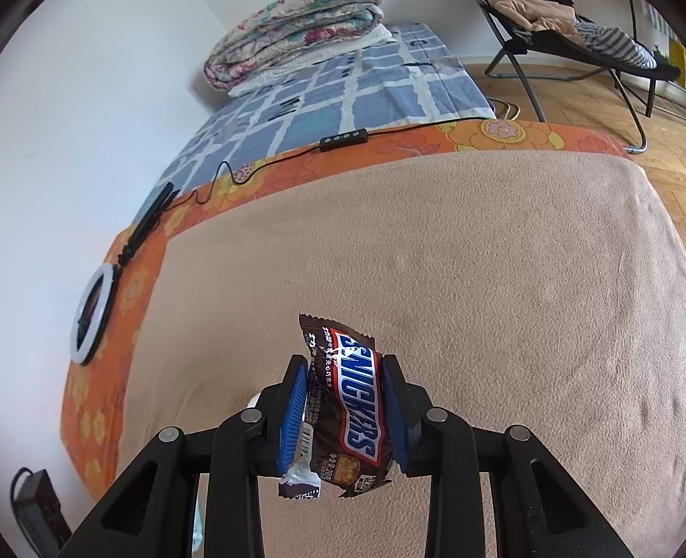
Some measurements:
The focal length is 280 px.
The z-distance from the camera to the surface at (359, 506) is 0.136 m.
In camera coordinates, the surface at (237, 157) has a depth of 0.534 m.
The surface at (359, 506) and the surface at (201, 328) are 0.224 m apart.
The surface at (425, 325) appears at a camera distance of 0.185 m.
